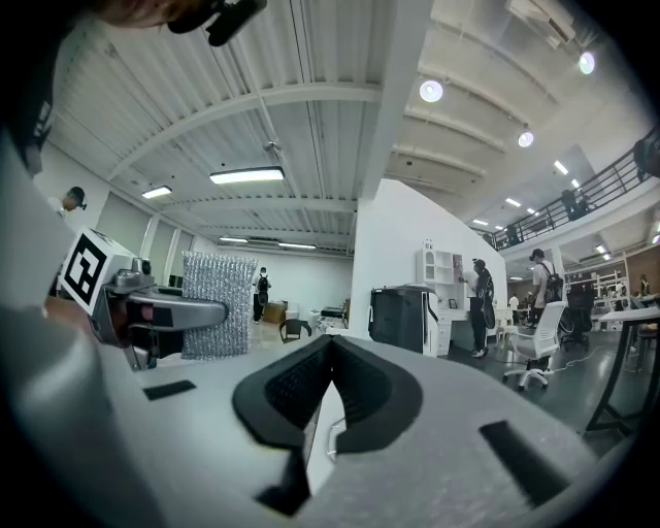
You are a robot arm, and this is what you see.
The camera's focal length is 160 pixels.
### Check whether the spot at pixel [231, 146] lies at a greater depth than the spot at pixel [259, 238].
no

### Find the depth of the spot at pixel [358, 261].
2.16 m

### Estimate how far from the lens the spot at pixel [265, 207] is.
2.86 m

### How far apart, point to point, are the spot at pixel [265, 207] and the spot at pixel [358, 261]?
2.14 m

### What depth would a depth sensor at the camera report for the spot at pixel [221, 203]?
2.83 m

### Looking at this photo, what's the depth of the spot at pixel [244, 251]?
5.57 m

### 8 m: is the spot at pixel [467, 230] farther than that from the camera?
no

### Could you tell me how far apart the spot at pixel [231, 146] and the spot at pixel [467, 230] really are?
5.07 m

